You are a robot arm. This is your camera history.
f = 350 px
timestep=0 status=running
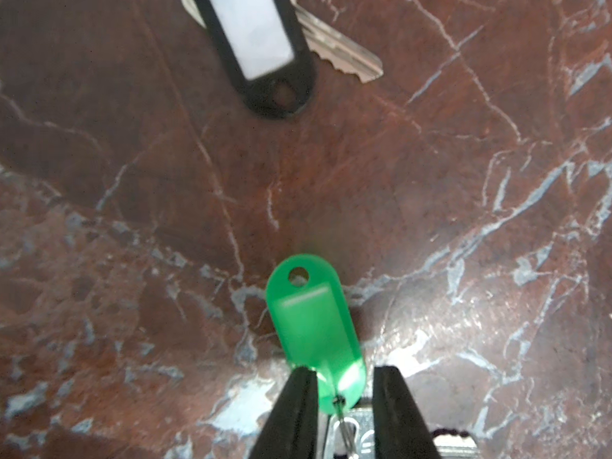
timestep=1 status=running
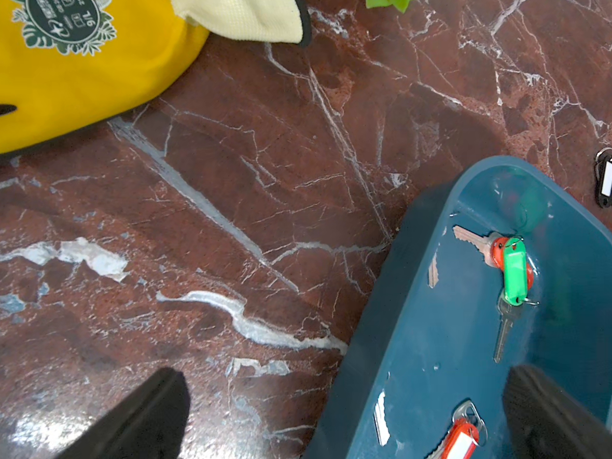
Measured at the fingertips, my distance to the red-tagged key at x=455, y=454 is 20.0 cm.
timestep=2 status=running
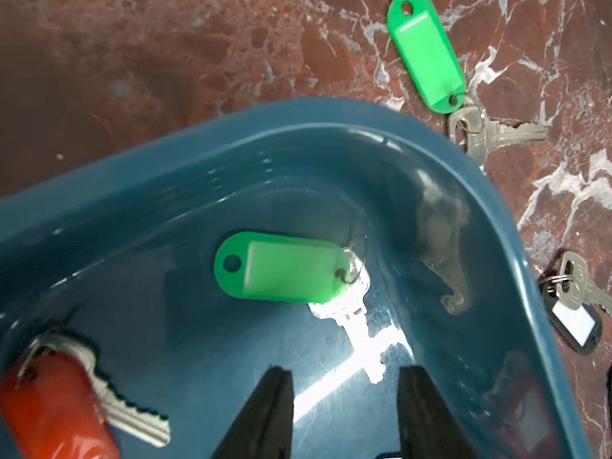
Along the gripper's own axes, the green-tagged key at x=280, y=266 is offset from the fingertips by 2.3 cm left, 0.9 cm up and 3.6 cm forward.
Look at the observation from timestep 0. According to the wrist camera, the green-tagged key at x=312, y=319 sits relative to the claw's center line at 0.8 cm up.
